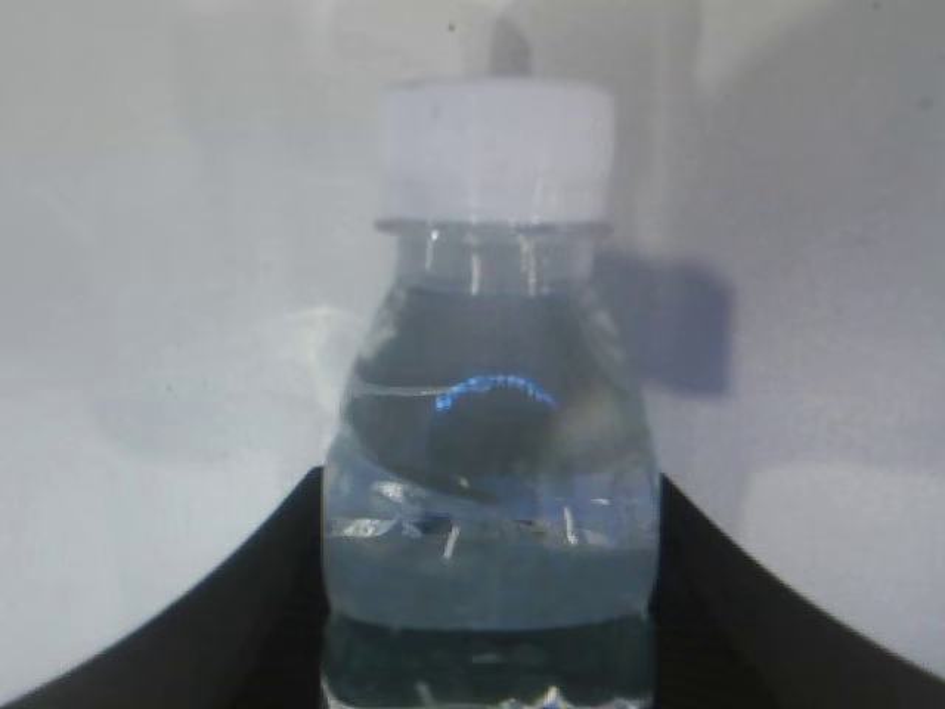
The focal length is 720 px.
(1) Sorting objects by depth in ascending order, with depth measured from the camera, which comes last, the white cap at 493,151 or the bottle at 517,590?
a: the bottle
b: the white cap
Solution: b: the white cap
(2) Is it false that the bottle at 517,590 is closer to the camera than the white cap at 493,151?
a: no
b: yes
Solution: a: no
